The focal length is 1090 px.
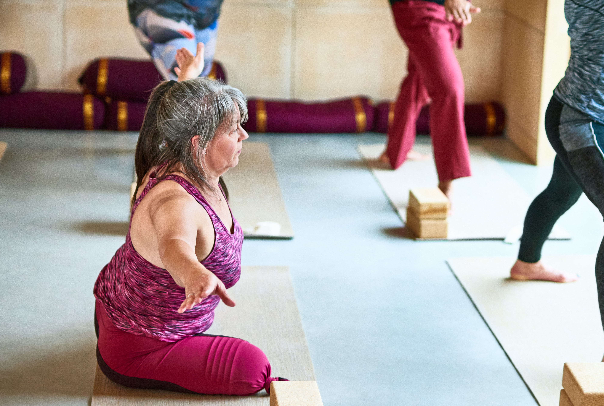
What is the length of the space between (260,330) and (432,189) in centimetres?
143

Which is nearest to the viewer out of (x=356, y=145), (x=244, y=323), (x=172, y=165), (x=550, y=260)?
(x=172, y=165)

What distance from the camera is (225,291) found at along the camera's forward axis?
250 centimetres

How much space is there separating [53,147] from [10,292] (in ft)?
6.98

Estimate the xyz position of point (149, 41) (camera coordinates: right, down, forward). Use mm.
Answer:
(-750, -795, 5443)

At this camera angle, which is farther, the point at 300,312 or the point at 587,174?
the point at 300,312

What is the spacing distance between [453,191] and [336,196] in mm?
557

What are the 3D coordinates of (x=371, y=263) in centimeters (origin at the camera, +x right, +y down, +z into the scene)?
(28, 24, 431)

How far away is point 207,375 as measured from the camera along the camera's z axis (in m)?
3.07

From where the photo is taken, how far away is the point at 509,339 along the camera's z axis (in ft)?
11.7

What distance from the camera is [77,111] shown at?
627 cm

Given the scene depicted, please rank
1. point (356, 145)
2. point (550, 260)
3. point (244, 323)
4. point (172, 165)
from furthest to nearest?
point (356, 145), point (550, 260), point (244, 323), point (172, 165)

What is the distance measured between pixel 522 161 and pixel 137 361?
11.0ft

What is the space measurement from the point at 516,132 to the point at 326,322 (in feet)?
9.65

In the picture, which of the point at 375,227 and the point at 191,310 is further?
the point at 375,227

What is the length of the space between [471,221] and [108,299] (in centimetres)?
217

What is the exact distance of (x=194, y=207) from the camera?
2.82 m

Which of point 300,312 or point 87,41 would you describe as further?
point 87,41

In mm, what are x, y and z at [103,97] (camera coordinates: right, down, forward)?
(-1147, -607, 6384)

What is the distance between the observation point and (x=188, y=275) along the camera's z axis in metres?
2.50

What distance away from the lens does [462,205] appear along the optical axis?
16.6 feet

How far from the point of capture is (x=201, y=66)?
357cm

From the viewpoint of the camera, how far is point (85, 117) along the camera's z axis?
20.6 feet
